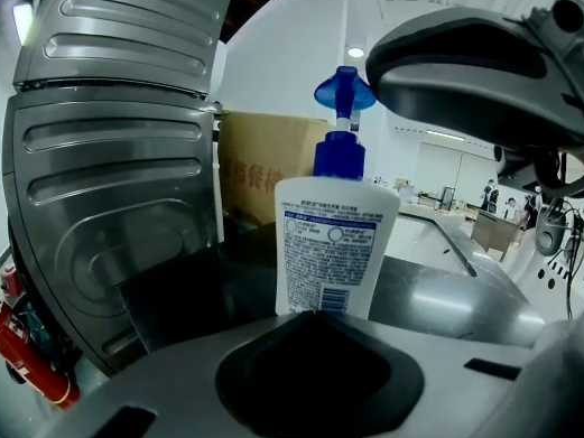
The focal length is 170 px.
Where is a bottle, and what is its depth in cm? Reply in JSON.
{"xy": [335, 222], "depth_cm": 9.0}
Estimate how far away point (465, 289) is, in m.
0.18
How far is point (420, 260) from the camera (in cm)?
31.6
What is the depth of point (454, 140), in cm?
402.3
